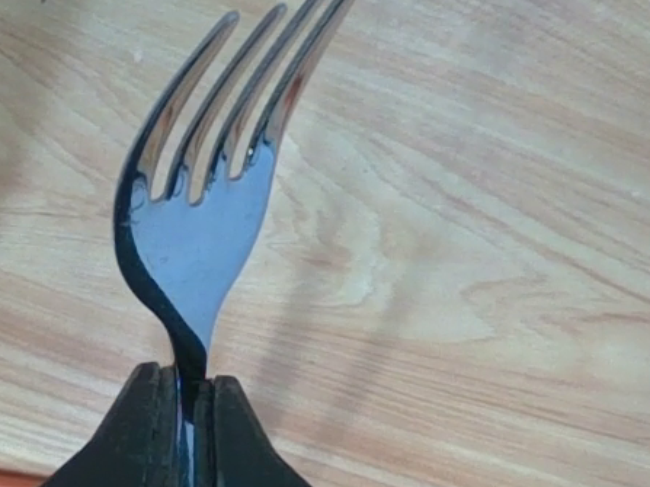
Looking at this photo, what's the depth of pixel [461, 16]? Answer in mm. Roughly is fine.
182
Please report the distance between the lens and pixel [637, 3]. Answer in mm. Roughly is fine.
183
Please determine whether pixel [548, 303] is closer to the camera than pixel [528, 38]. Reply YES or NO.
NO
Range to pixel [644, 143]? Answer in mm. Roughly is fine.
197
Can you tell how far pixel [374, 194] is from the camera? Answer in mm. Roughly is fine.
199
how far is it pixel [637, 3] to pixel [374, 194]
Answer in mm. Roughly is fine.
60
